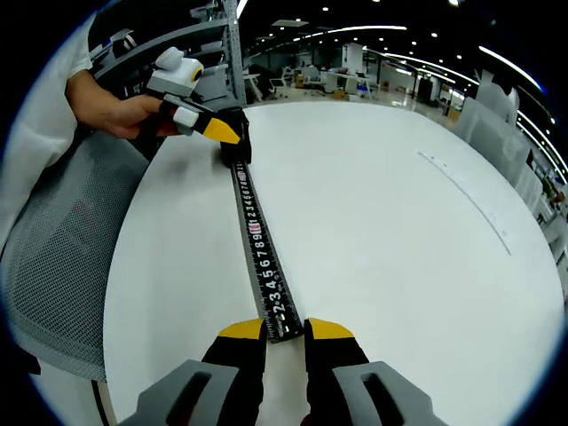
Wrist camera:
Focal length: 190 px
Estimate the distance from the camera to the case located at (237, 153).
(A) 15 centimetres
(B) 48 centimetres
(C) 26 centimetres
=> (C) 26 centimetres
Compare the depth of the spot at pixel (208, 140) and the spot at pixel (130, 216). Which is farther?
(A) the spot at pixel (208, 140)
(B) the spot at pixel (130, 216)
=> (A) the spot at pixel (208, 140)
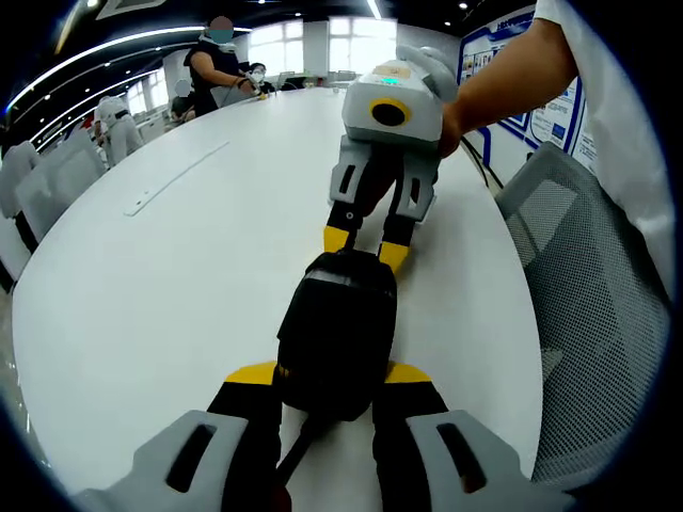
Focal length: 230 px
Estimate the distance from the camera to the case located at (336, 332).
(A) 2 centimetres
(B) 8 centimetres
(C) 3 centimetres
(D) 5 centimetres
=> (B) 8 centimetres
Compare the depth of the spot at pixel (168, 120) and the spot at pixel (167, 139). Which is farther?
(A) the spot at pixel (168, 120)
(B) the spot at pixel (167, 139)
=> (A) the spot at pixel (168, 120)
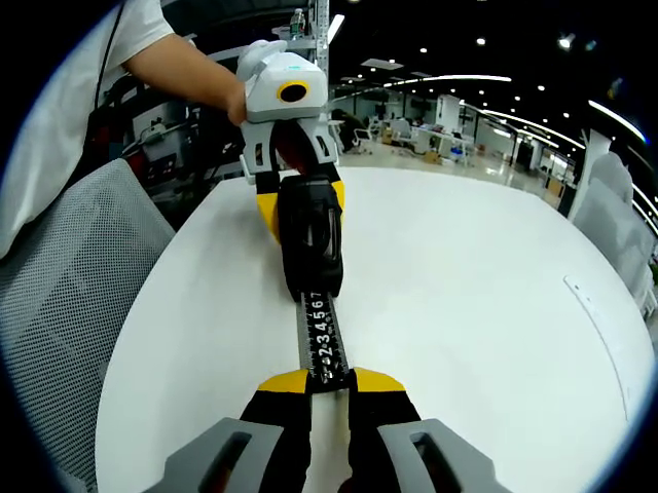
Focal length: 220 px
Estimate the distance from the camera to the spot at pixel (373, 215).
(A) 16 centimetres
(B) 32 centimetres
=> (B) 32 centimetres
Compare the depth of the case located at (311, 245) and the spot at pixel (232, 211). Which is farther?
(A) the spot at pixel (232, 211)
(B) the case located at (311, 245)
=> (A) the spot at pixel (232, 211)
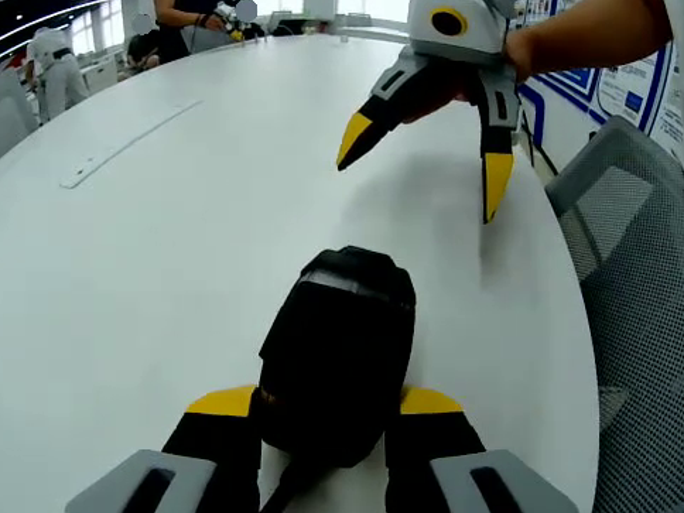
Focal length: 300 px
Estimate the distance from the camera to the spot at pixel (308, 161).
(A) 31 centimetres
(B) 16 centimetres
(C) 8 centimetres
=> (A) 31 centimetres
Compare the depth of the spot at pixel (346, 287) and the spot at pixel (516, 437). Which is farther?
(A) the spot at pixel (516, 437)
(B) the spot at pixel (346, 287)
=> (A) the spot at pixel (516, 437)
